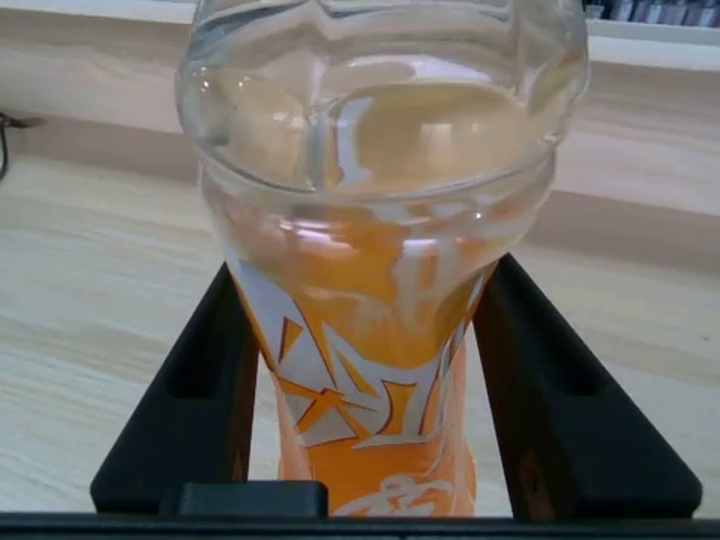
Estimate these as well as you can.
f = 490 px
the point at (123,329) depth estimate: 13.1 inches.
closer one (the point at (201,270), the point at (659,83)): The point at (201,270).
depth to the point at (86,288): 14.4 inches.
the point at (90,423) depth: 10.5 inches.
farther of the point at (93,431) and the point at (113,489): The point at (93,431).
